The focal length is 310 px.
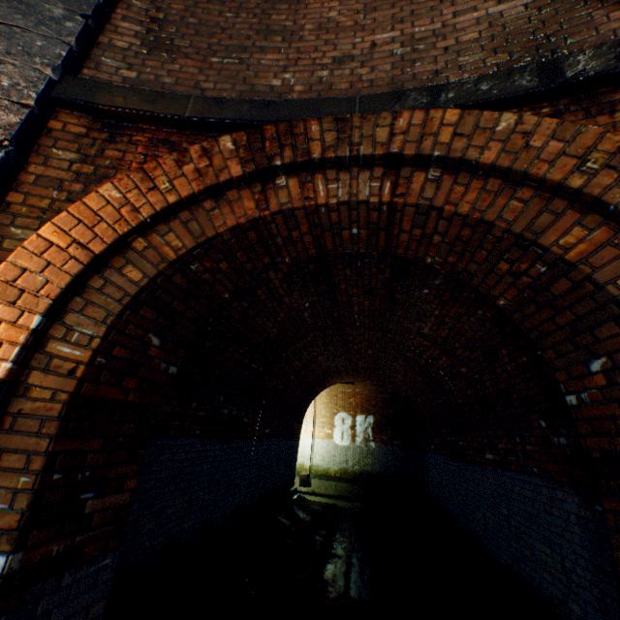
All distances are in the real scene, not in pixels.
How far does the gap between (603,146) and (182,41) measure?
3.60 metres

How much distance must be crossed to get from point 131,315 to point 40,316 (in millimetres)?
477

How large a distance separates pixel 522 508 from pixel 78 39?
7155 millimetres

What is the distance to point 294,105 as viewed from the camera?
254 centimetres

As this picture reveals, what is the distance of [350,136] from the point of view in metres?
2.30

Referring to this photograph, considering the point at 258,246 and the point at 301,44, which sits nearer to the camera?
the point at 258,246

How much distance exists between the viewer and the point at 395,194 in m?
2.22

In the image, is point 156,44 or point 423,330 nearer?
point 156,44

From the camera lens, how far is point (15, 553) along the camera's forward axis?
63.7 inches

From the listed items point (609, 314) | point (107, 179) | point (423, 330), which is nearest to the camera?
point (609, 314)

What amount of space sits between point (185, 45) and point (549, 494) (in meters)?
6.22

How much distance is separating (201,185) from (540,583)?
18.9ft

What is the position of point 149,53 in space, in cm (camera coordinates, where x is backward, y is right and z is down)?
(-293, -151, -242)

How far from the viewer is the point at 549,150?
6.08ft

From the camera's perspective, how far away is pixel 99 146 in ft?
8.18

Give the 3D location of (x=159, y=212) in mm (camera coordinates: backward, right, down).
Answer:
(-2189, -1064, -688)

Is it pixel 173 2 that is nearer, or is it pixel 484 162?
pixel 484 162

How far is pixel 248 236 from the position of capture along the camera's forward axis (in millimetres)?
2471

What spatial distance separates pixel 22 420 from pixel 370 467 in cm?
1557

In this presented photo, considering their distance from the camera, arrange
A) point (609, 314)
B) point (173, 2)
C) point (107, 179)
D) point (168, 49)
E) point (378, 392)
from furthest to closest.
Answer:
point (378, 392) > point (173, 2) > point (168, 49) > point (107, 179) > point (609, 314)

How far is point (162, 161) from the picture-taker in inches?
90.6

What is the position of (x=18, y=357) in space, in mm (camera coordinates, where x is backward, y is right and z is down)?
(-1777, -1669, 275)

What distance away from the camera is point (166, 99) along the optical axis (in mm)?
2592
